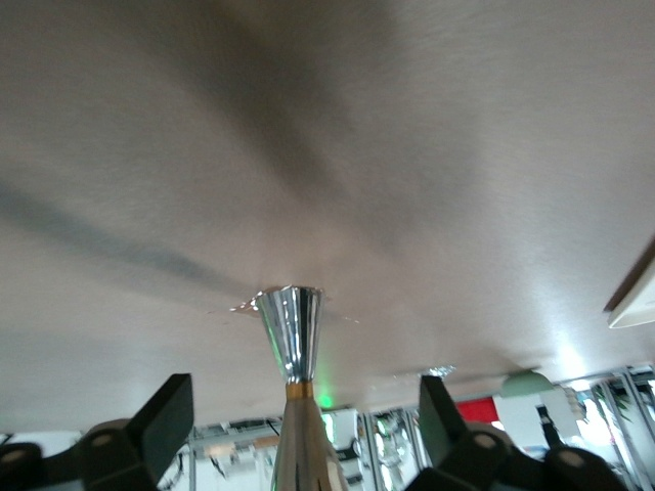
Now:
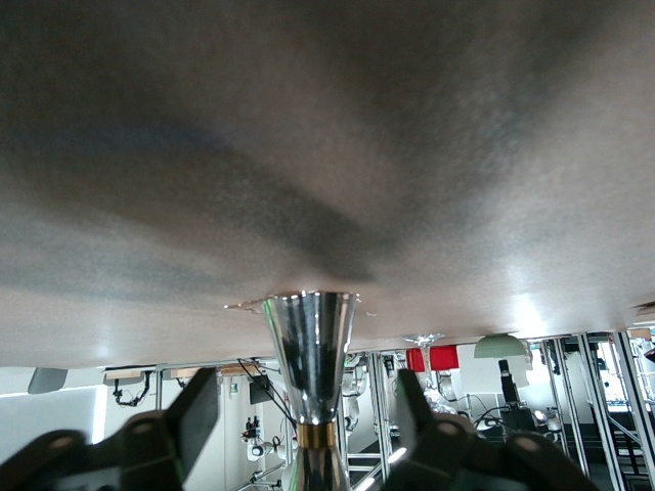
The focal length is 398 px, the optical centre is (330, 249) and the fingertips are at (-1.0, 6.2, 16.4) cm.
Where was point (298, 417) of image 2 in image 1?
[286, 381]
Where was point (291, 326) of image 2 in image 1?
[275, 314]
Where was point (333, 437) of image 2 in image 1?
[311, 391]
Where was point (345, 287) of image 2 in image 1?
[323, 284]
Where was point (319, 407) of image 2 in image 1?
[299, 370]
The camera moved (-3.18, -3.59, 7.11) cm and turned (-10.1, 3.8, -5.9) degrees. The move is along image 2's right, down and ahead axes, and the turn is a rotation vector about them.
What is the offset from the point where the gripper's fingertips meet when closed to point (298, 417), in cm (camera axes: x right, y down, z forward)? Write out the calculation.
In image 1: (286, 381)
Lens distortion: small
With the camera's turn undone = (286, 381) rotated by (10.1, -3.8, 5.9) degrees = (252, 301)
Parallax in y = 301 - 417 = -116 px
Pixels from centre = 301 - 249 = 52 px
Depth = (focal length * move down - pixels from centre * move ahead) / parallax = (398 * (-3.59) - 52 * 7.11) / (-116) = (-1428.82 - 369.72) / (-116) = -1798.54 / (-116) = 15.5 cm
Right of the camera = (x - centre x) * depth / focal length = (298 - 330) * 15.5 / 398 = -1.2 cm
Down from the camera = (y - centre y) * depth / focal length = (417 - 249) * 15.5 / 398 = 6.5 cm
Offset = (right, down, depth) - fingertips = (-1.2, 6.5, 15.5) - (-1.0, 6.2, 16.4) = (-0.2, 0.3, -0.9) cm
Between the fingers? yes
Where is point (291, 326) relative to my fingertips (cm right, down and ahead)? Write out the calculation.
In image 1: (275, 314)
Lens distortion: small
With the camera's turn undone = (275, 314) rotated by (10.1, -3.8, 5.9) degrees = (246, 236)
Parallax in y = 236 - 326 = -90 px
Pixels from centre = 236 - 249 = -13 px
Depth = (focal length * move down - pixels from centre * move ahead) / parallax = (398 * (-3.59) - (-13) * 7.11) / (-90) = (-1428.82 - (-92.43)) / (-90) = -1336.39 / (-90) = 14.8 cm
Right of the camera = (x - centre x) * depth / focal length = (291 - 330) * 14.8 / 398 = -1.5 cm
Down from the camera = (y - centre y) * depth / focal length = (326 - 249) * 14.8 / 398 = 2.9 cm
Offset = (right, down, depth) - fingertips = (-1.5, 2.9, 14.8) - (-1.0, 6.2, 16.4) = (-0.5, -3.3, -1.6) cm
Between the fingers? no
